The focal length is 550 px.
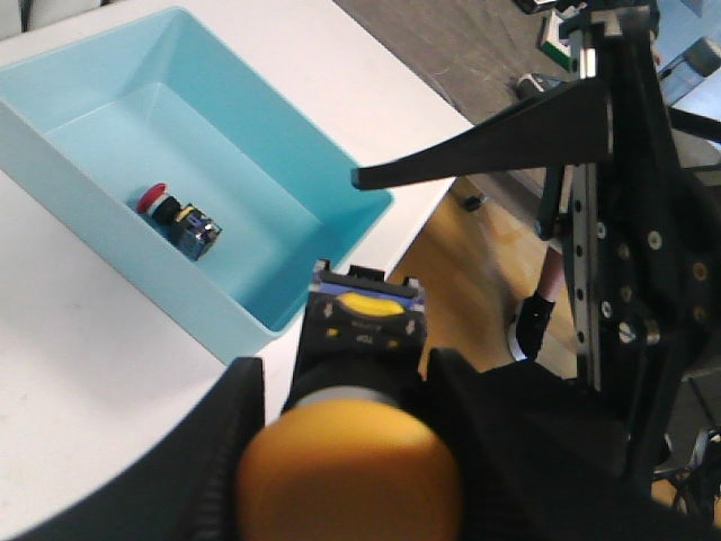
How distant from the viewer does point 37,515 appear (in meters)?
0.40

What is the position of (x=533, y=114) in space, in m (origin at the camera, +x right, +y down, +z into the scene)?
(0.051, -0.039, 0.164)

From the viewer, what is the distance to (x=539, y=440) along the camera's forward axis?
83 millimetres

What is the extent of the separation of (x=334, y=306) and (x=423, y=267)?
162.8 cm

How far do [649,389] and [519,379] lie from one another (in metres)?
0.04

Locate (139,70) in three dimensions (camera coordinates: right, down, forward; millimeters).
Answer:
(-241, -190, 605)

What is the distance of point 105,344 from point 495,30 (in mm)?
1065

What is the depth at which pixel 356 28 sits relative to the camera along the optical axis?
939 mm

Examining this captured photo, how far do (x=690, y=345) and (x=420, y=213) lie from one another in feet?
2.00

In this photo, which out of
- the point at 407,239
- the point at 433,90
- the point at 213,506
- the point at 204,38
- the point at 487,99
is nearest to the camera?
the point at 213,506

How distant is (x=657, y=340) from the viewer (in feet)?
0.54

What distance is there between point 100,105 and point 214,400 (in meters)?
0.58

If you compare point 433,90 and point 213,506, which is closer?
point 213,506

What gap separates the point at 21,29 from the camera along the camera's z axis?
1.997 feet

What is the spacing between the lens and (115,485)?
0.07m

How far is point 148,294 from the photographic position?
512 millimetres

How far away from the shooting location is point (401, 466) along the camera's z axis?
0.284 feet

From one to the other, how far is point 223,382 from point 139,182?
524mm

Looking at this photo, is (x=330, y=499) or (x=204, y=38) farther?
(x=204, y=38)

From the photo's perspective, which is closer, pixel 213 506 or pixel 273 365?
pixel 213 506

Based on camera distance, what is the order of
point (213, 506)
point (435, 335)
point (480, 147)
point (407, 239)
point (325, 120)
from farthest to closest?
1. point (435, 335)
2. point (325, 120)
3. point (407, 239)
4. point (480, 147)
5. point (213, 506)

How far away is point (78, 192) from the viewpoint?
1.513 feet

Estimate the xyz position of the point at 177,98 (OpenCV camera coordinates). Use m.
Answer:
(-0.218, -0.174, 0.660)
